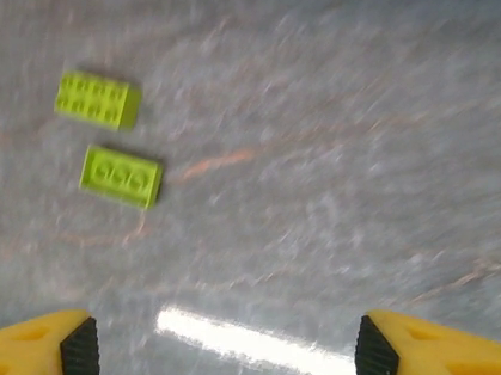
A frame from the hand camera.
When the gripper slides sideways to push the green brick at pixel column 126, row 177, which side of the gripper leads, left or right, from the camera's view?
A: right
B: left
B

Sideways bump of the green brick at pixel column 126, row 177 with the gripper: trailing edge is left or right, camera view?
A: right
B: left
A

